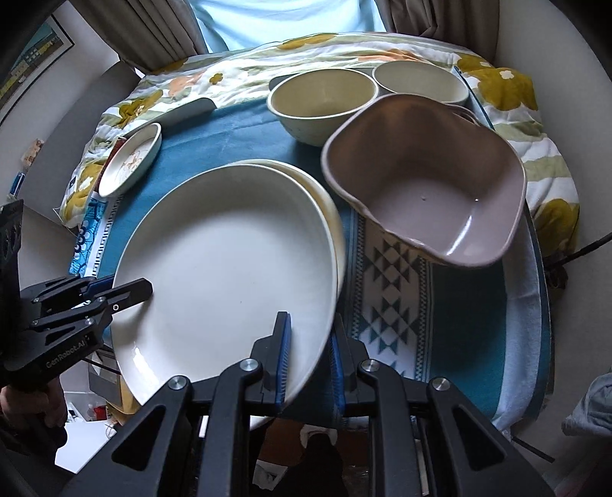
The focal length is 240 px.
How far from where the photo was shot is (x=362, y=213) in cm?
14.2

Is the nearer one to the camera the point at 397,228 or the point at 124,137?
the point at 397,228

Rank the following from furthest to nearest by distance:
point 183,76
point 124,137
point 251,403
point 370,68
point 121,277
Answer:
point 183,76, point 124,137, point 370,68, point 121,277, point 251,403

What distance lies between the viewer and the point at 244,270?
13.2cm

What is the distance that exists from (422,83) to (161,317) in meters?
0.383

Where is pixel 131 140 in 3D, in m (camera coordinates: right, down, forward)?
(-0.371, -0.257, 0.349)

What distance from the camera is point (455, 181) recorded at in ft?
0.620

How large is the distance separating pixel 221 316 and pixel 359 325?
4.10 inches

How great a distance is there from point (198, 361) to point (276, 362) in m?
0.071

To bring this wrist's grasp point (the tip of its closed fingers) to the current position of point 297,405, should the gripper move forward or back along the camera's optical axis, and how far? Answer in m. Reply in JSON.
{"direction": "forward", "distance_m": 0.035}

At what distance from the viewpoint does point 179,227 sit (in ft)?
0.497

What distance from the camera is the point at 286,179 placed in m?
0.124

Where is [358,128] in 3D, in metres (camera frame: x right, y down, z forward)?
(0.044, -0.110, 0.170)

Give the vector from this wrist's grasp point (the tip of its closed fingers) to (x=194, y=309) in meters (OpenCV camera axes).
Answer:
(-0.071, -0.007, 0.004)

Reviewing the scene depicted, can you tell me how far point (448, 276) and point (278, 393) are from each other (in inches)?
6.61

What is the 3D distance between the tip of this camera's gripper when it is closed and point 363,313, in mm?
66

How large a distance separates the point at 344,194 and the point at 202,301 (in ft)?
0.367

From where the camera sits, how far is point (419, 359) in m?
0.155

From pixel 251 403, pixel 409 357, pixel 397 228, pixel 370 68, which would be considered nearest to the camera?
pixel 251 403

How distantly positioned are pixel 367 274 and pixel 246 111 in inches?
11.94

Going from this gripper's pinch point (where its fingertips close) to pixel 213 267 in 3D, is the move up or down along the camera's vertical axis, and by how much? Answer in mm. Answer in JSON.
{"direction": "up", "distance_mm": 33}

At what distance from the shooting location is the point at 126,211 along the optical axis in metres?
0.293

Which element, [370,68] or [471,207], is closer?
[471,207]

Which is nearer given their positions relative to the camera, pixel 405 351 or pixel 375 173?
pixel 405 351

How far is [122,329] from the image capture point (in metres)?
0.122

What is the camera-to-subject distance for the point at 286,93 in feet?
0.738

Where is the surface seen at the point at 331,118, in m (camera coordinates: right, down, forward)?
(0.023, -0.125, 0.178)
